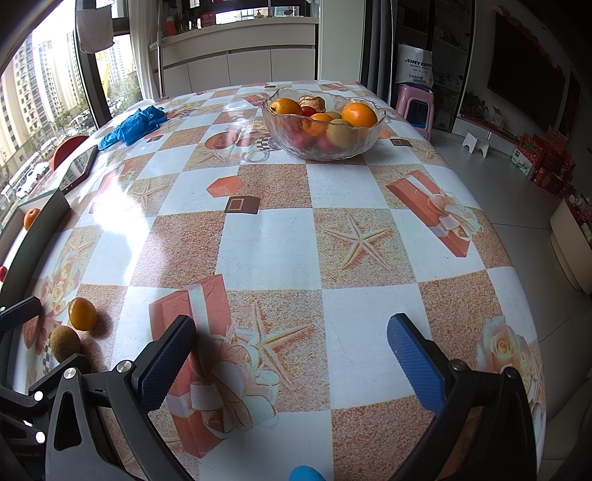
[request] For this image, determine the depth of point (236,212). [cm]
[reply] Approx. 16.5 cm
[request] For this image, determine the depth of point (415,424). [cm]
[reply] Approx. 7.7 cm
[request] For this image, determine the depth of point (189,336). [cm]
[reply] Approx. 10.1 cm
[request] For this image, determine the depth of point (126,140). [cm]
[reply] Approx. 27.4 cm
